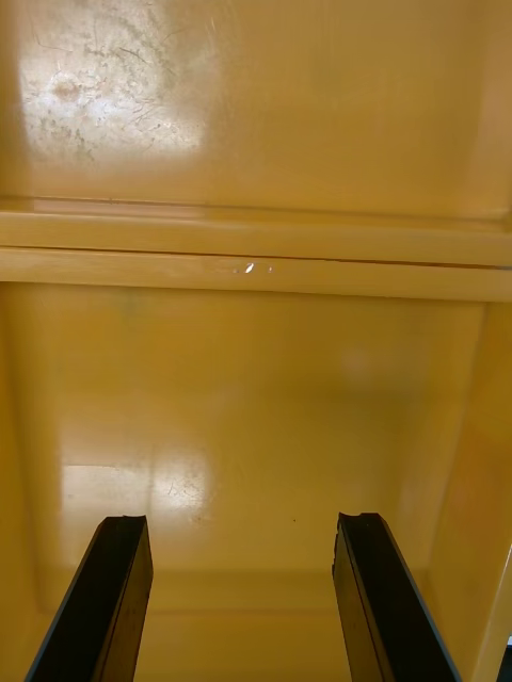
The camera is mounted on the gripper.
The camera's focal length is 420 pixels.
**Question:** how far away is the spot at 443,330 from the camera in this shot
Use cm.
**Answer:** I'd say 26.9 centimetres.

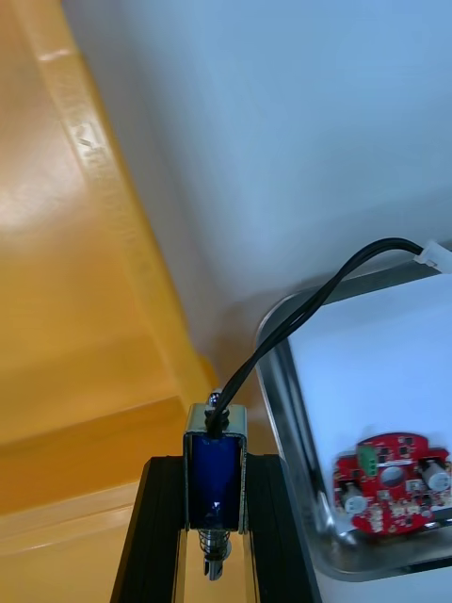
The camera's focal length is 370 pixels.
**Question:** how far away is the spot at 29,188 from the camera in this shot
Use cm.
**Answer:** I'd say 21.6 centimetres.

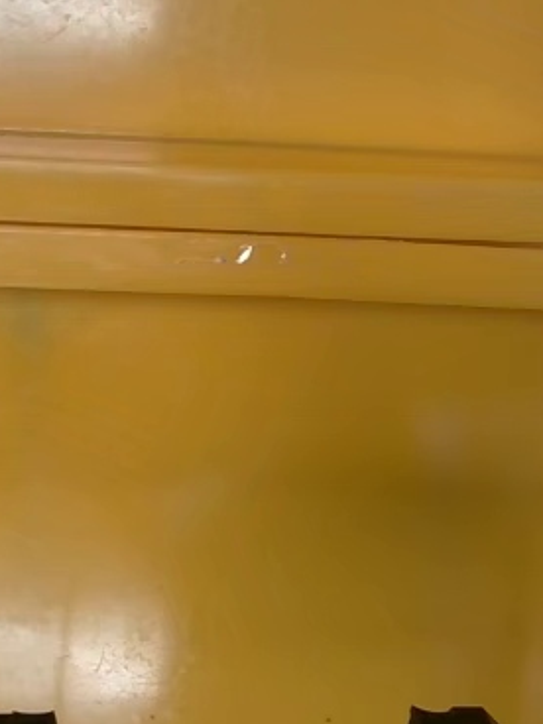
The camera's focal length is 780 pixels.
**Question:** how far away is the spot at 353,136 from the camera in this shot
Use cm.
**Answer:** I'd say 24.4 centimetres.

